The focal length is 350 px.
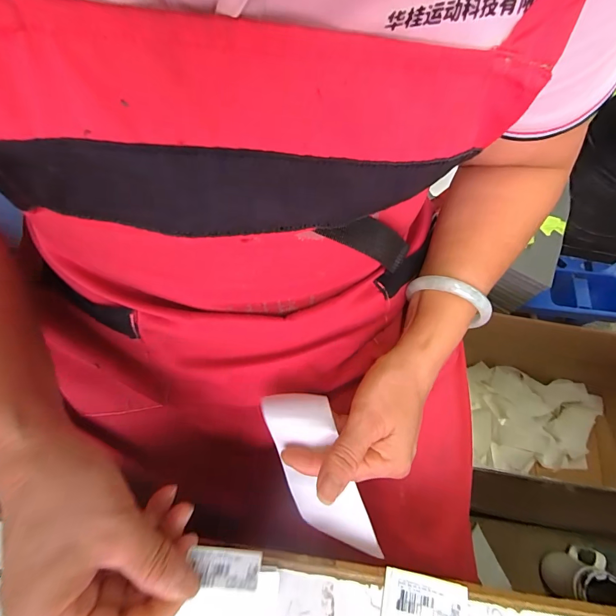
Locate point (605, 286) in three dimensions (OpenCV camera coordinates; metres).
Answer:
(0.832, -0.060, 0.973)

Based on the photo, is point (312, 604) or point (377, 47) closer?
point (377, 47)

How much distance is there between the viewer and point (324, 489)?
0.728ft

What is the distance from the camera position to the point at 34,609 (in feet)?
0.527

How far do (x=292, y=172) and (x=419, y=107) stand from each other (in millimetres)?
68

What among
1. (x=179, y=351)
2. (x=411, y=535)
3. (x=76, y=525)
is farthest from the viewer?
(x=411, y=535)

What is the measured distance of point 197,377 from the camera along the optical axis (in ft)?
0.936

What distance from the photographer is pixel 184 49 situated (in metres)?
0.133

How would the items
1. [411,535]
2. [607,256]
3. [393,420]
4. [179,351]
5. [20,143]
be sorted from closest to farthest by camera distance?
[20,143], [393,420], [179,351], [411,535], [607,256]

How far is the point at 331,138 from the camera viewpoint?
0.166 meters

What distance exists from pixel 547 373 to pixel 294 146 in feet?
3.590

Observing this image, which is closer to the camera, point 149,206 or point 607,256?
point 149,206

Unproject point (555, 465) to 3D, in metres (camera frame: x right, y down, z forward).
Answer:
(0.634, 0.404, 0.891)

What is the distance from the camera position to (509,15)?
15.0cm

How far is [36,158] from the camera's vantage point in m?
0.147

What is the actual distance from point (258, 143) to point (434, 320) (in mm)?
182

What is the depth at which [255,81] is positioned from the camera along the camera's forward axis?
14.5 cm

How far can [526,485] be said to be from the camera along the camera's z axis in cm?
92.0

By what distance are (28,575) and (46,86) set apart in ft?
0.703

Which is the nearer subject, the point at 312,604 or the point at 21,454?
the point at 21,454

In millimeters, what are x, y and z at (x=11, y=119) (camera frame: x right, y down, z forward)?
(-115, -73, 135)

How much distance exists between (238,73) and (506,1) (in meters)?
0.117

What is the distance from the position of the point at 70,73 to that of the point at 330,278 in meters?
0.181
